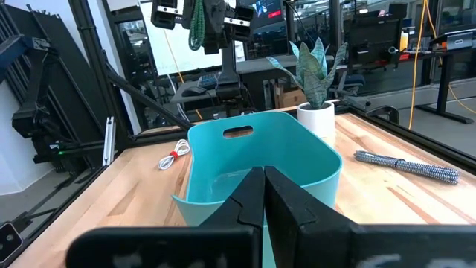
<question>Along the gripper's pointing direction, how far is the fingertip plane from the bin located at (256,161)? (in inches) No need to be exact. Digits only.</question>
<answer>13</answer>
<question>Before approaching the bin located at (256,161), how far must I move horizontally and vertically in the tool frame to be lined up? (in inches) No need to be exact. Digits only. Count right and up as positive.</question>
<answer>1, -7</answer>
